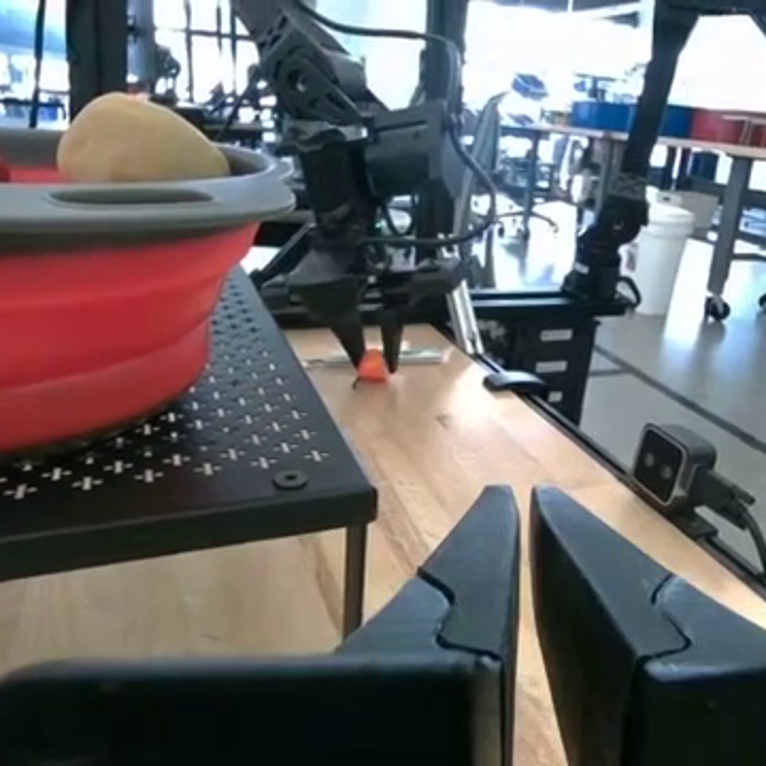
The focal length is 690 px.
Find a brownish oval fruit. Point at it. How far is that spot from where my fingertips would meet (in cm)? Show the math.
Where the fingertips would meet: pixel (518, 510), depth ≈ 11.0 cm
Brownish oval fruit: pixel (130, 141), depth ≈ 24.2 cm
Forward = object depth - fingertip depth = 24.2 - 11.0 = 13.2 cm
Right of the fingertips ≈ -12.5 cm
Down from the fingertips ≈ -10.7 cm
Distance = √(forward² + right² + down²) = √(13.2² + (-12.5)² + (-10.7)²) = 21.1 cm
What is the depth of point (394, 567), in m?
0.40
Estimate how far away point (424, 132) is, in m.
0.54
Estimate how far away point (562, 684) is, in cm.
8.5
